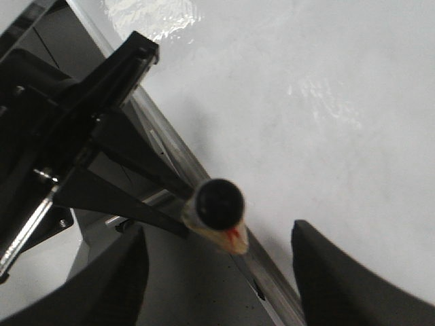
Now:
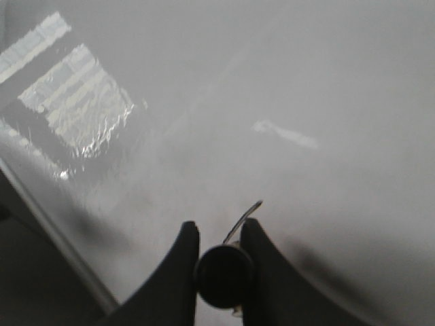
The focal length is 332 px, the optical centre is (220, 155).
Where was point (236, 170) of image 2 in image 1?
[421, 22]
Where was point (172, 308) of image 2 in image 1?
on the gripper
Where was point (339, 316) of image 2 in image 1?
on the gripper
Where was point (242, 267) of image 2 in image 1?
on the gripper
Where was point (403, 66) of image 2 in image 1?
out of view
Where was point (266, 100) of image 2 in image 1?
out of view
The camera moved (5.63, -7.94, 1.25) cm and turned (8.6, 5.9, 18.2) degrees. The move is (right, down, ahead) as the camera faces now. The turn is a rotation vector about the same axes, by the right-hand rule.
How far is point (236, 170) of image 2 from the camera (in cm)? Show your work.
In image 1: (421, 22)
Lens distortion: small
With the camera's turn undone = (421, 22) rotated by (-8.6, -5.9, -18.2) degrees = (330, 36)
Parallax in y = 36 - 170 = -134 px
Pixels from centre = 36 - 155 = -119 px
Depth = (focal length * move down - pixels from centre * move ahead) / parallax = (332 * (-7.94) - (-119) * 1.25) / (-134) = (-2636.08 - (-148.75)) / (-134) = -2487.33 / (-134) = 18.6 cm
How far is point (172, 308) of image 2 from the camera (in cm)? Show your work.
In image 1: it moves with the camera, so can't triangulate
Estimated depth: about 6.6 cm
